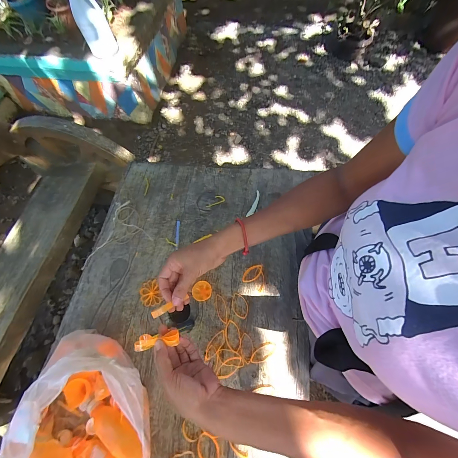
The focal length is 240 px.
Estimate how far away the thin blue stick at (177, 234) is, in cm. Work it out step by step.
Edges: (178, 220), (176, 248)
Physical size ≈ 8.1 cm
Size in the image = √((178 - 176)² + (248 - 220)²) = 28 px
Distance from the camera = focal length × physical size / size in the image = 240 × 8.1 / 28 = 69.4 cm
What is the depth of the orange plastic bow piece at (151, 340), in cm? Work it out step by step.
Edges: (134, 343), (179, 336)
Physical size ≈ 6.7 cm
Size in the image = √((179 - 134)² + (343 - 336)²) = 46 px
Distance from the camera = focal length × physical size / size in the image = 240 × 6.7 / 46 = 35.0 cm
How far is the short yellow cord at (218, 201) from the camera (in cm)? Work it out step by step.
Edges: (205, 206), (225, 199)
Physical size ≈ 6.3 cm
Size in the image = √((225 - 205)² + (206 - 199)²) = 21 px
Distance from the camera = focal length × physical size / size in the image = 240 × 6.3 / 21 = 72.0 cm
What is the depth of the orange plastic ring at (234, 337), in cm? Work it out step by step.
Edges: (232, 320), (232, 348)
Physical size ≈ 6.7 cm
Size in the image = 348 - 320 = 28 px
Distance from the camera = focal length × physical size / size in the image = 240 × 6.7 / 28 = 57.4 cm
